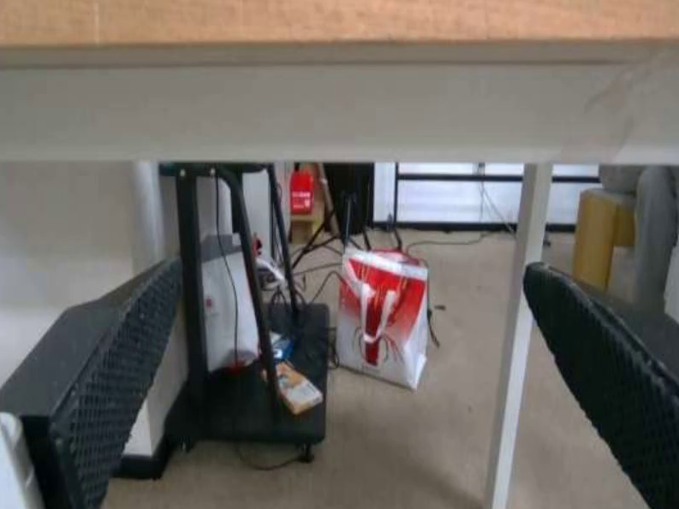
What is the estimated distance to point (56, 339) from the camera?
0.079m

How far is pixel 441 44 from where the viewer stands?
171 millimetres

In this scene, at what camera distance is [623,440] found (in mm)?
89

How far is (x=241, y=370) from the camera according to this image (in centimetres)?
127.2

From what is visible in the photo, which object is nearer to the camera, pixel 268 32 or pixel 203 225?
pixel 268 32

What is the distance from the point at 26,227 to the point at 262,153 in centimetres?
88.0

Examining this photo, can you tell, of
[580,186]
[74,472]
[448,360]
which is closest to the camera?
[74,472]

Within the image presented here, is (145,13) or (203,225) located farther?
(203,225)

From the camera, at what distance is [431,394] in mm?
1352

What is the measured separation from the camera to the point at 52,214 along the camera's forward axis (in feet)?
2.816

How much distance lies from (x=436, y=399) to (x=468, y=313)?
0.611m

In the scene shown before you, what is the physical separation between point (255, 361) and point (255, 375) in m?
0.064

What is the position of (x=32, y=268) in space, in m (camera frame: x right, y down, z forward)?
(-0.683, 0.023, 0.885)

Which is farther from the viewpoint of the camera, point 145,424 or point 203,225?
point 203,225

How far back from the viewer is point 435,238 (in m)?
2.853

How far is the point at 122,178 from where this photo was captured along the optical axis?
0.851m

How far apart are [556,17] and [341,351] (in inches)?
52.00

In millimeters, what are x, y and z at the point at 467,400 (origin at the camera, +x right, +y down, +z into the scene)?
(399, 346, 1333)

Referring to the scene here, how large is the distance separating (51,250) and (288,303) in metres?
0.903

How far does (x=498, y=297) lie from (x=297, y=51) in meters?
2.027

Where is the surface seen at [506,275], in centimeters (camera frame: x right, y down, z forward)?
(89.5, 8.4, 229.3)

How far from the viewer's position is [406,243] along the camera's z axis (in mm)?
2752

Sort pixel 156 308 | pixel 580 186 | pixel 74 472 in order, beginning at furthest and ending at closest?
pixel 580 186
pixel 156 308
pixel 74 472
